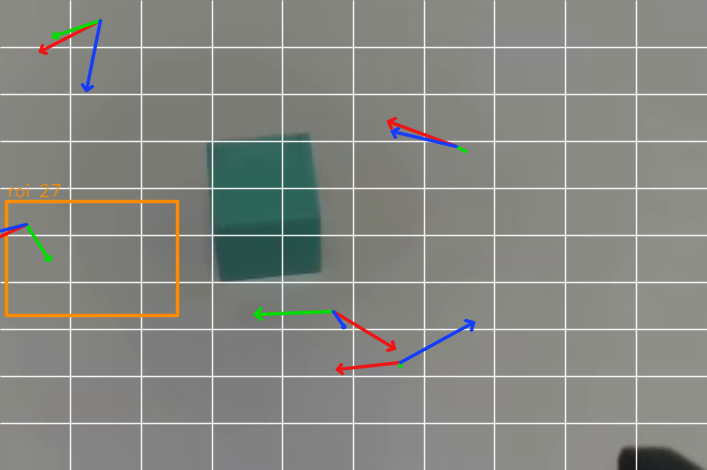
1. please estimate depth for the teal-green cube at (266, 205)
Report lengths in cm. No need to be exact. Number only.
38
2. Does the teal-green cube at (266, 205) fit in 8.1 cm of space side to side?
Yep.
